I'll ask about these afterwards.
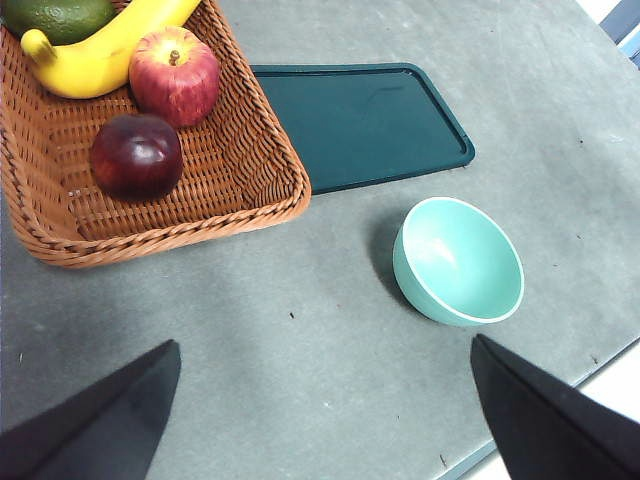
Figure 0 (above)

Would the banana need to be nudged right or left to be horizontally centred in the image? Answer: Right
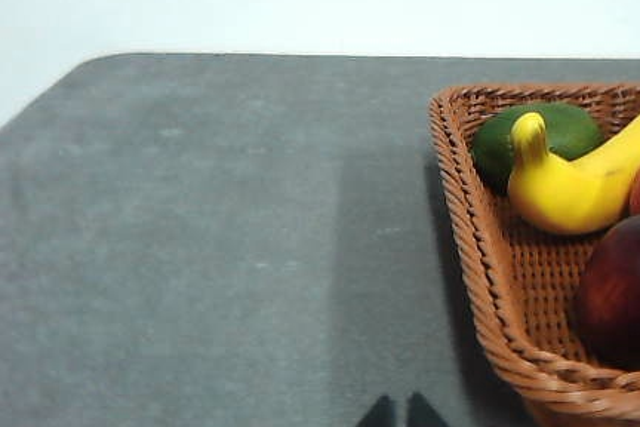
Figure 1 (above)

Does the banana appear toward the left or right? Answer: Right
